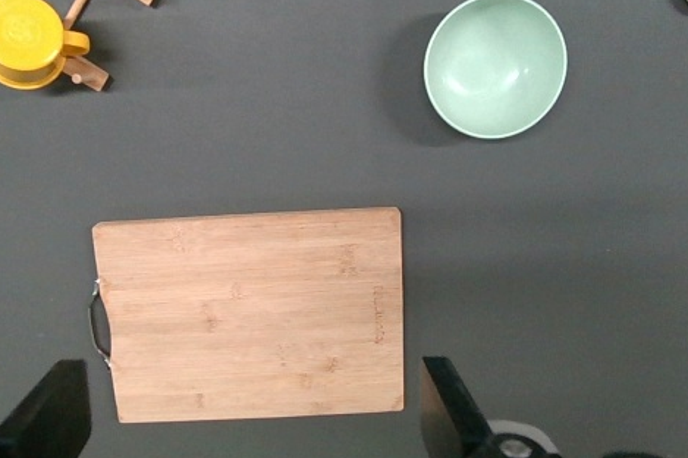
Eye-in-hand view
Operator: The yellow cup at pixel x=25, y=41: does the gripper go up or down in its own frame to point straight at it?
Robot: up
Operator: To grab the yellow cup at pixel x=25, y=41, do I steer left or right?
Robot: left
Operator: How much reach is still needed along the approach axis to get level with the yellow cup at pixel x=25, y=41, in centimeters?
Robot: 32.8 centimeters
